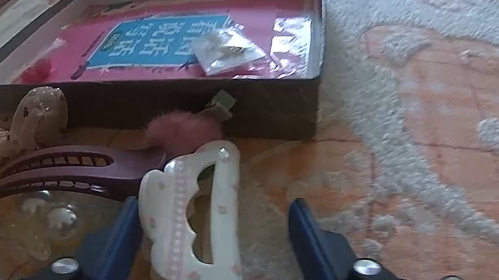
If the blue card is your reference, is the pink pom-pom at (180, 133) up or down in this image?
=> Down.
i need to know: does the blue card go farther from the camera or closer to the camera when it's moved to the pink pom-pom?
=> Closer.
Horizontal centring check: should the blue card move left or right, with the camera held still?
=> Right.
